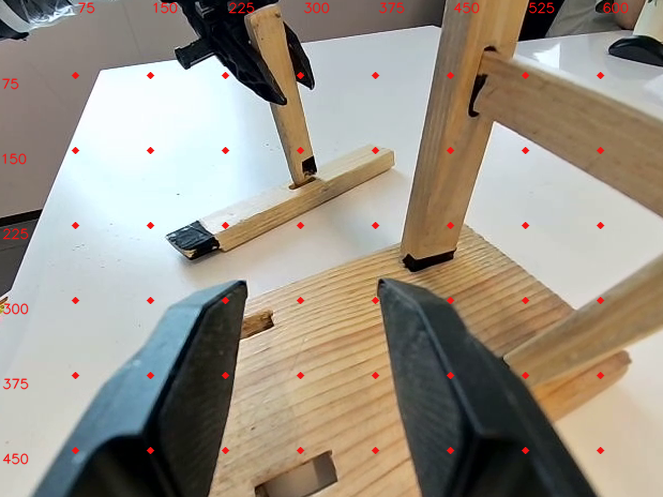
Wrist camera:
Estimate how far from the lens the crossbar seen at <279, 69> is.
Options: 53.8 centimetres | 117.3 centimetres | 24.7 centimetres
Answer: 24.7 centimetres
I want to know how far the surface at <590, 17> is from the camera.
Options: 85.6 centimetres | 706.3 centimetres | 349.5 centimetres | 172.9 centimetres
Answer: 85.6 centimetres
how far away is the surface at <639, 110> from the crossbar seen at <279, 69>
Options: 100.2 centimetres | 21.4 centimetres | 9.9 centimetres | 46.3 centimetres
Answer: 21.4 centimetres
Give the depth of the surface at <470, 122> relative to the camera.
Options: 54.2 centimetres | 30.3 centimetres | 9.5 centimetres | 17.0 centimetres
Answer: 17.0 centimetres
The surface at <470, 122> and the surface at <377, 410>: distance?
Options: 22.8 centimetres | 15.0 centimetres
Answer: 15.0 centimetres
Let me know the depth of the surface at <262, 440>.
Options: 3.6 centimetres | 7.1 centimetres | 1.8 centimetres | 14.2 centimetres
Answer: 14.2 centimetres
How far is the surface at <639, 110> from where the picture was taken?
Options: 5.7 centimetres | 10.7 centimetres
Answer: 10.7 centimetres
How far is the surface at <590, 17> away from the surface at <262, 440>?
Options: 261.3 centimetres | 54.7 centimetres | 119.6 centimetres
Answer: 119.6 centimetres
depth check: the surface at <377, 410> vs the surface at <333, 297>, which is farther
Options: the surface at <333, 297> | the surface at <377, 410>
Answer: the surface at <333, 297>
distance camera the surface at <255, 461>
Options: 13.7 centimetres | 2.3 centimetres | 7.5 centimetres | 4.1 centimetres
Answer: 13.7 centimetres
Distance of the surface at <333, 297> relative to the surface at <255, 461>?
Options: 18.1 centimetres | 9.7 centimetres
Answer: 9.7 centimetres
